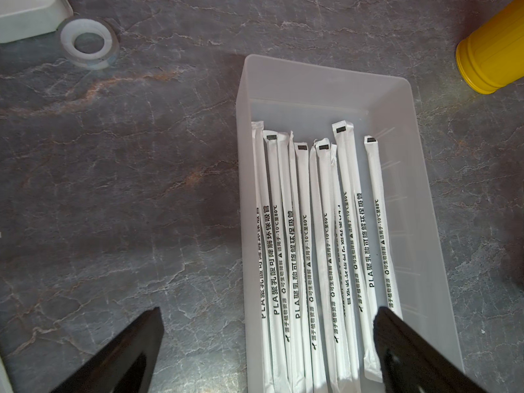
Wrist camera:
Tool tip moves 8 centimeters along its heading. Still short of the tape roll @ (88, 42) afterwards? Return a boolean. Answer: True
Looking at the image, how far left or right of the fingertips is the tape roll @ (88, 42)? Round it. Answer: Left by 16 centimeters
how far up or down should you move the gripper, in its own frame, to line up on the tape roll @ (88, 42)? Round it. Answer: Up by 11 centimeters
